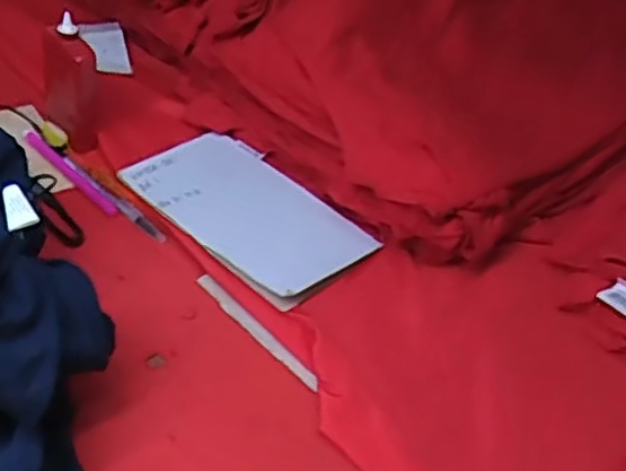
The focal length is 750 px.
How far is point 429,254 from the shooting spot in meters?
0.651

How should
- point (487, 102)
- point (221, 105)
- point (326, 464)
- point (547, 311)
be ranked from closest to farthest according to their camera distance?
1. point (326, 464)
2. point (547, 311)
3. point (221, 105)
4. point (487, 102)

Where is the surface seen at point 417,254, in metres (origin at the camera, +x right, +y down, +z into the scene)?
(0.087, 0.017, 0.655)

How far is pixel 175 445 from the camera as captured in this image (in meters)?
0.483

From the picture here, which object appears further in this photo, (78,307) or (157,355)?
(157,355)

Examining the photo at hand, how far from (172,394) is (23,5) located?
50.5cm

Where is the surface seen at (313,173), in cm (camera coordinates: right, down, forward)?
(-0.2, -5.5, 69.5)

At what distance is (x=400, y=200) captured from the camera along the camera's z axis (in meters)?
0.623

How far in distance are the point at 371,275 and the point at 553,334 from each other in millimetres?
153

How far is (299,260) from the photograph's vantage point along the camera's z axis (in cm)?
64.2

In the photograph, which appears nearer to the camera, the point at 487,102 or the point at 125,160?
the point at 125,160

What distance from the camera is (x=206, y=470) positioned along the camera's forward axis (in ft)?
1.562

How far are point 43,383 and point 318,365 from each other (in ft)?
0.701

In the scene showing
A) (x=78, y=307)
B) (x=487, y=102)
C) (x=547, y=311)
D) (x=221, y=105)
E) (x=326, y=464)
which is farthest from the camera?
(x=487, y=102)

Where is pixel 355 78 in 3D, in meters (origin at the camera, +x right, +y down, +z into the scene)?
(0.035, -0.135, 0.679)

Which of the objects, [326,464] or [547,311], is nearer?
[326,464]

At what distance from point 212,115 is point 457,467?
1.321 feet

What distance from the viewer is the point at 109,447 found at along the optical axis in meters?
0.473

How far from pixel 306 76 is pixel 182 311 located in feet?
0.856

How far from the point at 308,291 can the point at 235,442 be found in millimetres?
138

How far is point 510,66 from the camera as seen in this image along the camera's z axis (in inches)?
33.06

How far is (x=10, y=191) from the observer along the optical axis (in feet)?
1.508

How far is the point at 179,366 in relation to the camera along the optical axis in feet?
1.740
